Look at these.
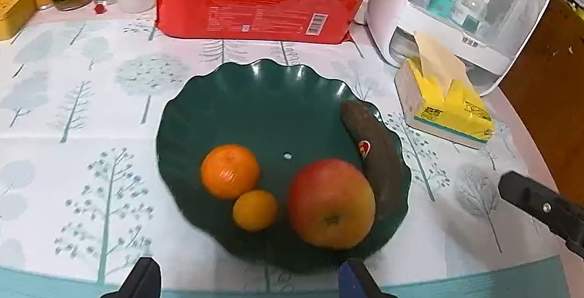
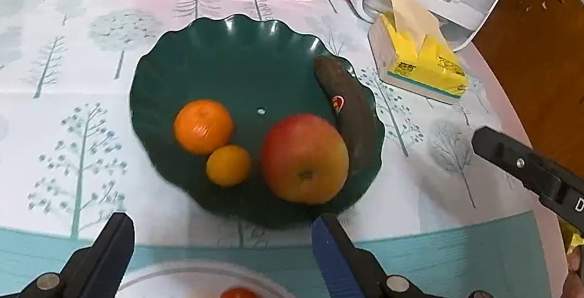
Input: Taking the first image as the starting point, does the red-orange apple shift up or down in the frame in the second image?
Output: up
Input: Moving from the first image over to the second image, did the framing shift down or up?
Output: down
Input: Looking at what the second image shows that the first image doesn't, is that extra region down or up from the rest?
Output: down
